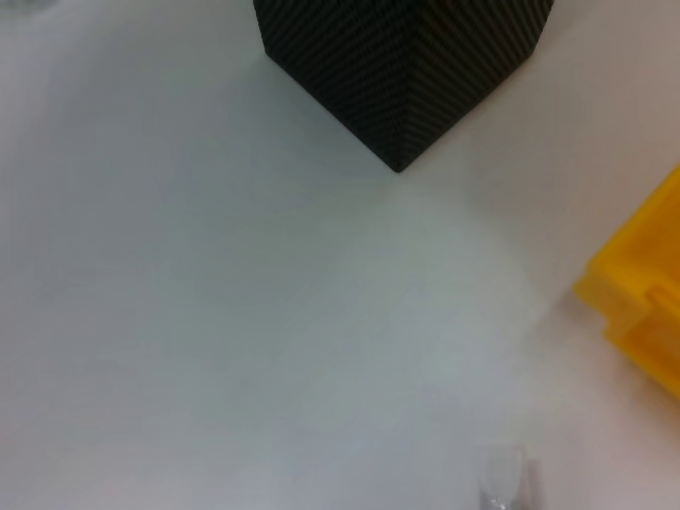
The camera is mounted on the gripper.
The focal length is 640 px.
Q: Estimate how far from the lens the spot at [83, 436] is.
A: 20.3 cm
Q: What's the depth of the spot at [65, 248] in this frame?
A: 22.3 cm
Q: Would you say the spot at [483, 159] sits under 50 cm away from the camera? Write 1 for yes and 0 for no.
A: 1
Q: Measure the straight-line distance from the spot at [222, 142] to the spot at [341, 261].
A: 6.3 cm
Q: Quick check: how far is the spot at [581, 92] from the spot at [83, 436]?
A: 20.5 cm
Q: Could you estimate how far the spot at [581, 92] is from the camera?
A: 23.4 cm
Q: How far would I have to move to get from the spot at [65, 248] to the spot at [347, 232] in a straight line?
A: 9.7 cm
